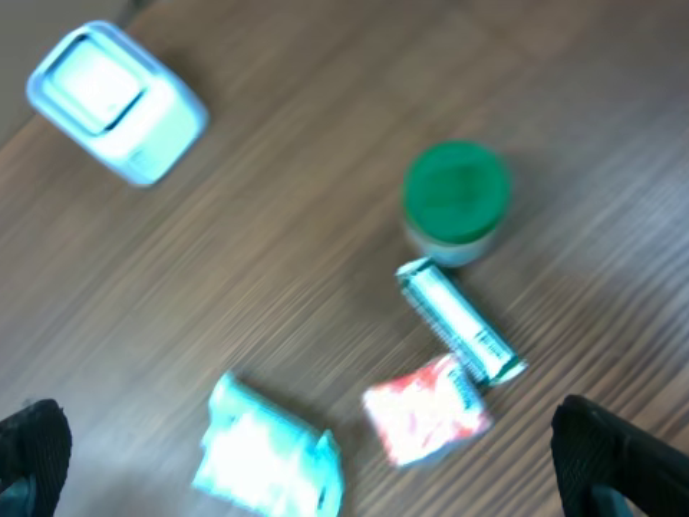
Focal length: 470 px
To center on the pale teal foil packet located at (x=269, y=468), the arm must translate left.
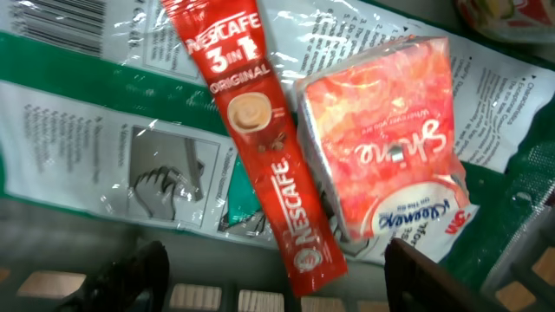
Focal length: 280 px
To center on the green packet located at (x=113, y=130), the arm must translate left.
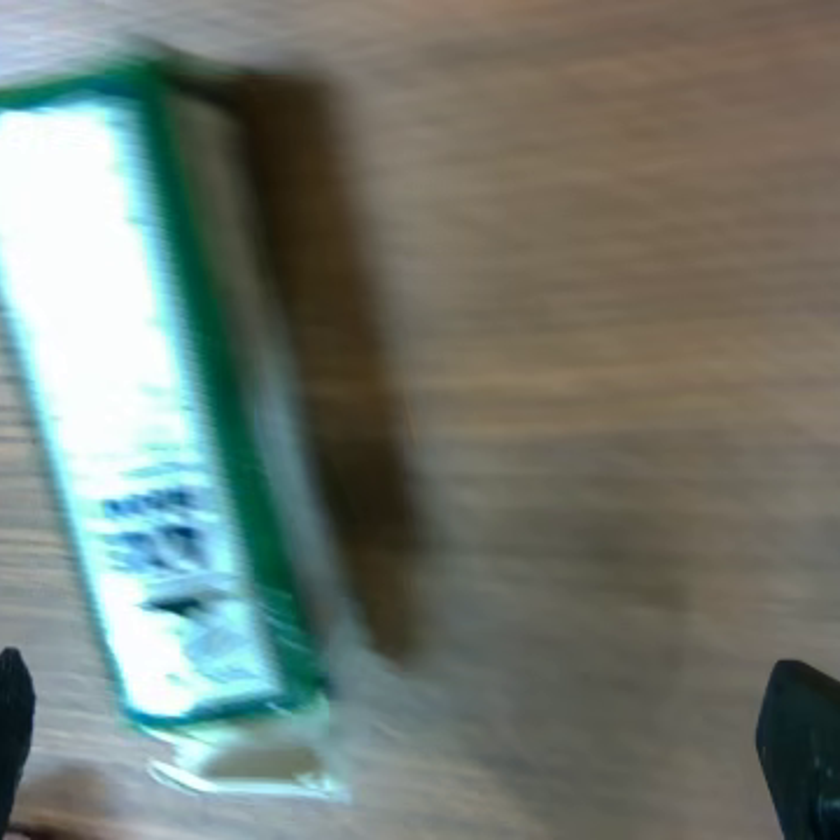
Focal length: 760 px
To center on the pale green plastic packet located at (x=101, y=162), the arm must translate left.
